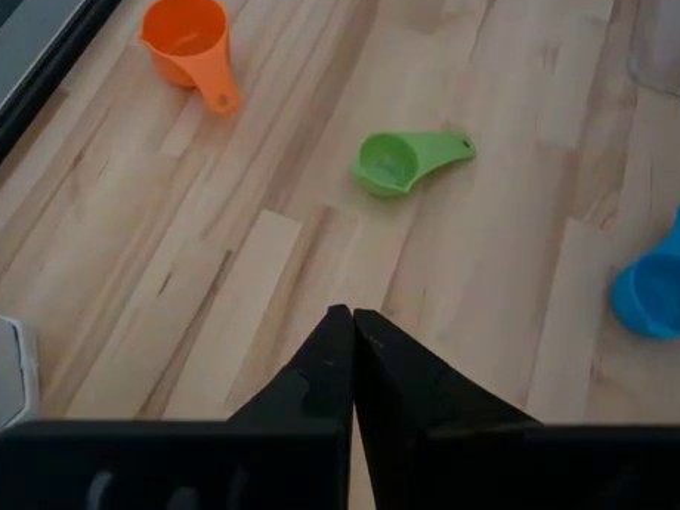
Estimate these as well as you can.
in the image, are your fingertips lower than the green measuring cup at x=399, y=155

yes

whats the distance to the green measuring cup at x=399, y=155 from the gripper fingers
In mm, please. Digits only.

371

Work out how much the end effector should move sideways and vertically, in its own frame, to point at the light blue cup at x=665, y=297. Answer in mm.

295 to the right, 125 down

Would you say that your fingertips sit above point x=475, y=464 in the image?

yes

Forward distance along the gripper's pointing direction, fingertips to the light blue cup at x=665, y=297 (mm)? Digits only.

276

